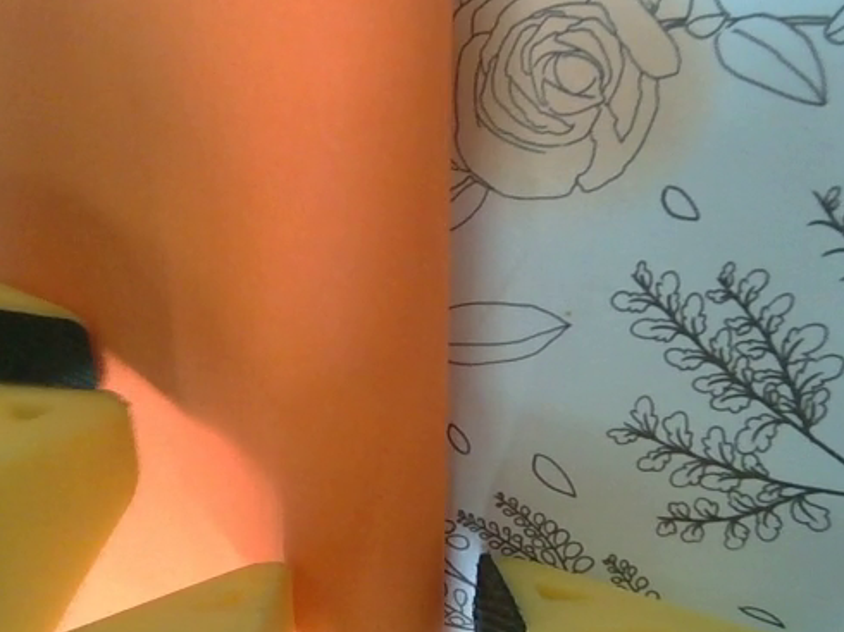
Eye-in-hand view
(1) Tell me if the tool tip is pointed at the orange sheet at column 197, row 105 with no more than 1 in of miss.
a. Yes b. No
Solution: b. No
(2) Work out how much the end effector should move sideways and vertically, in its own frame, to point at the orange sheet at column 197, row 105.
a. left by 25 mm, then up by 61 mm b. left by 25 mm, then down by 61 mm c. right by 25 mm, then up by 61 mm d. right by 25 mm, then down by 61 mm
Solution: a. left by 25 mm, then up by 61 mm
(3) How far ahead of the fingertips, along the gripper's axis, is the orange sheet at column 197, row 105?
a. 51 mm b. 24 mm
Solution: b. 24 mm
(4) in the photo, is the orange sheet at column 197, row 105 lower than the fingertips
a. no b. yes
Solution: a. no
